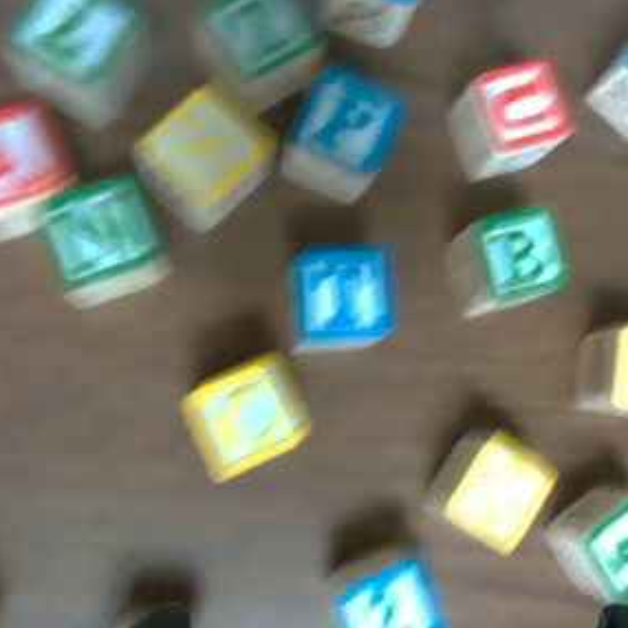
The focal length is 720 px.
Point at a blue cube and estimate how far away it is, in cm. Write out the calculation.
Pixel: (344, 278)
Endpoints: (341, 245), (346, 348)
Span in pixels = √((346 - 341)² + (348 - 245)²) = 103 px
True span ≈ 3.5 cm
Distance from the camera = focal length × true span / span in pixels = 720 × 3.5 / 103 = 24.5 cm
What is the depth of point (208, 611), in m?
0.255
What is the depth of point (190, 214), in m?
0.246
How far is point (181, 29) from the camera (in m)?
0.261
